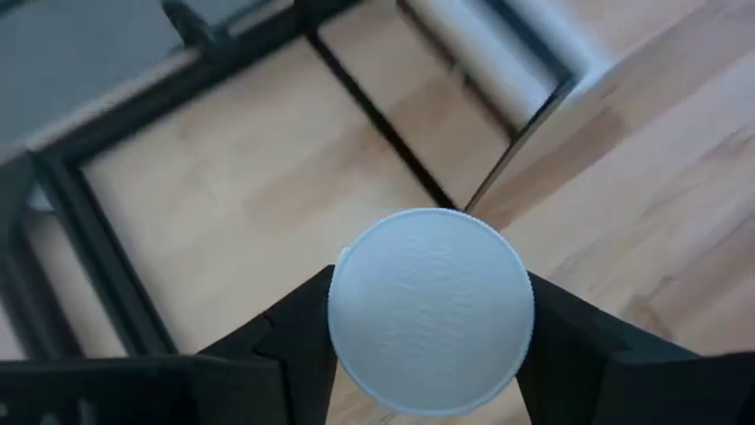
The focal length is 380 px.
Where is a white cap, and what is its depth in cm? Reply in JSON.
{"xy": [431, 302], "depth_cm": 8.4}
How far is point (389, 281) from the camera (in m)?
0.086
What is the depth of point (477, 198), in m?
0.284
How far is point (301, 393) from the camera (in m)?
0.071
